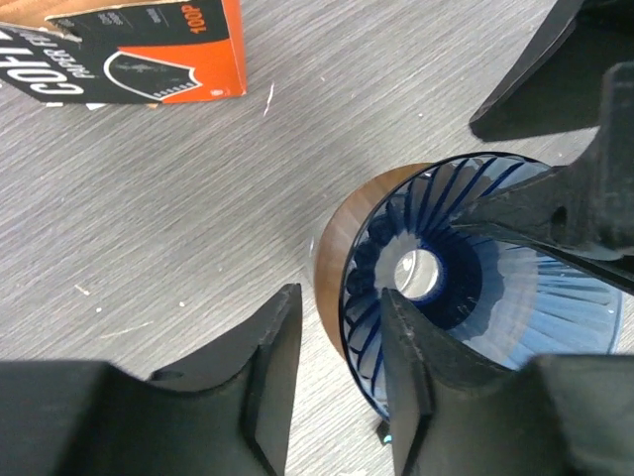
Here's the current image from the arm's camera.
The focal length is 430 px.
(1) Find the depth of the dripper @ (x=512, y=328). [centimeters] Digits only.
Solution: 16.4
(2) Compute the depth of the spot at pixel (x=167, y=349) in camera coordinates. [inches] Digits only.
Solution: 12.3
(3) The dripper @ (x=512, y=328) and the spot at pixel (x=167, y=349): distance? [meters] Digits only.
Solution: 0.241
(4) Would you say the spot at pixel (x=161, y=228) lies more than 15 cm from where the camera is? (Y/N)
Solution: Y
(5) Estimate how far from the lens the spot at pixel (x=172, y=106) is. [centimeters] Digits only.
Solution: 30.7
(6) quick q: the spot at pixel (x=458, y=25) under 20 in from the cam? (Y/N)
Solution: Y
